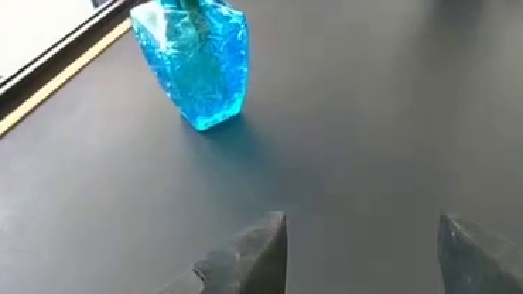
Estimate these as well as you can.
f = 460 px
Looking at this frame, should the TCP go left to align with the blue vase near (195, 51)? Write 1 for yes and 0 for no. Answer: 1
Project the fingertip-to-blue vase near (195, 51) vector onto the approach axis: how long is it? Round it. Answer: 24 cm
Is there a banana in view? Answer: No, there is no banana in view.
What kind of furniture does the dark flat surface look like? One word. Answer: Table
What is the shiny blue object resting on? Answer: The shiny blue object is on a dark grey surface.
